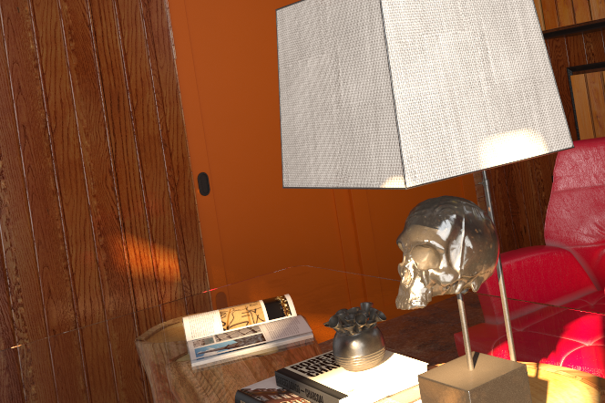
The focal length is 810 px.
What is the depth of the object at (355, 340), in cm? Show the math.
Edges: (361, 302), (361, 370)
True size ≈ 13.1 cm
Size in the image = 370 − 302 = 68 px
Depth = focal length × true size ÷ size in the image = 810 × 13.1 ÷ 68 = 156.0 cm
